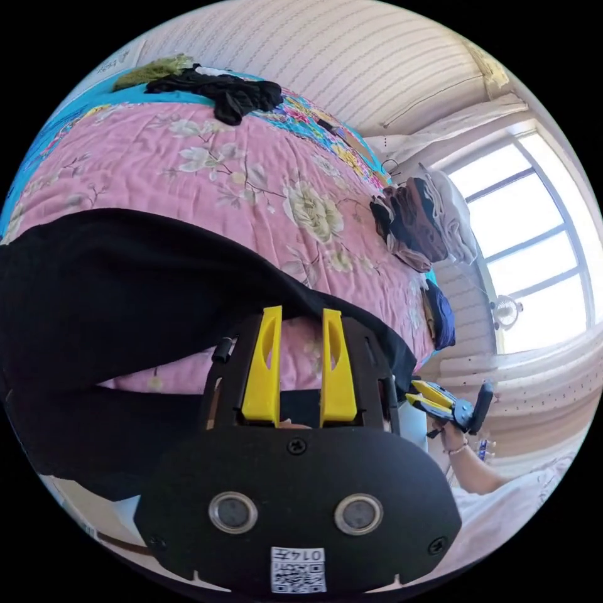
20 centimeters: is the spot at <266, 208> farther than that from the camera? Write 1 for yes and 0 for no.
1
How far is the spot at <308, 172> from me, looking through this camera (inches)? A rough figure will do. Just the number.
18
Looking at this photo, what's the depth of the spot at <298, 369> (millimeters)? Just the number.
282
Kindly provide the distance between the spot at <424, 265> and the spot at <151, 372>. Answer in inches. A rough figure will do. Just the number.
38
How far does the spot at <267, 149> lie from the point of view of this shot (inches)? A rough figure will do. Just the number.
15
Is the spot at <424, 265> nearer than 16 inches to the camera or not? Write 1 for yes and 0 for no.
0
